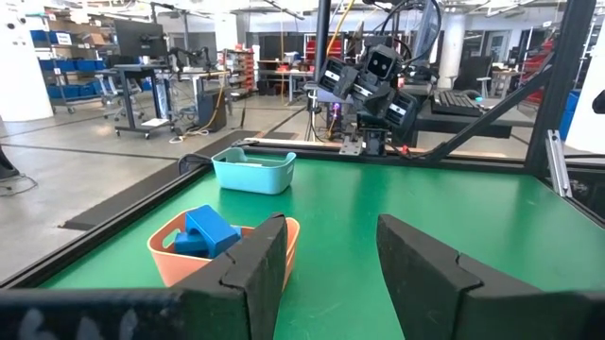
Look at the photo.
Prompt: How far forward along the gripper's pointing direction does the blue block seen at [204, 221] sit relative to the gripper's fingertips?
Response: 0.212 m.

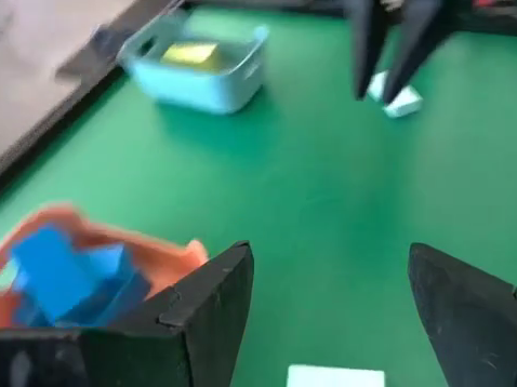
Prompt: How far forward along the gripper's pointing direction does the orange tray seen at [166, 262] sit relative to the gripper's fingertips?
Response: 0.139 m.

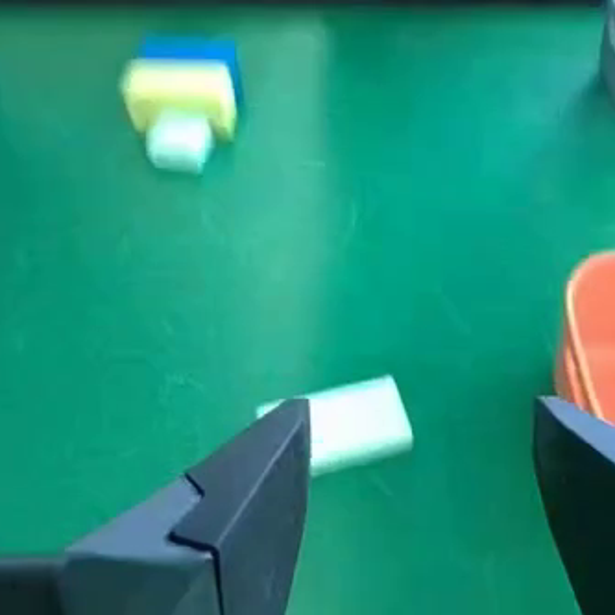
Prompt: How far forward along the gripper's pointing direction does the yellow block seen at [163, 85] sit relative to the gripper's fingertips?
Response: 0.297 m.

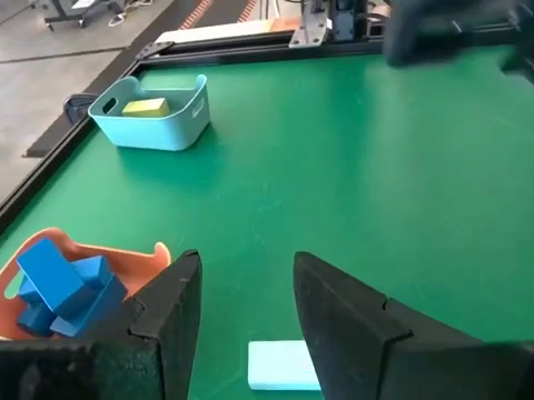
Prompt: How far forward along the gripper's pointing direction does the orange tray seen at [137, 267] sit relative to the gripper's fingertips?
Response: 0.187 m.

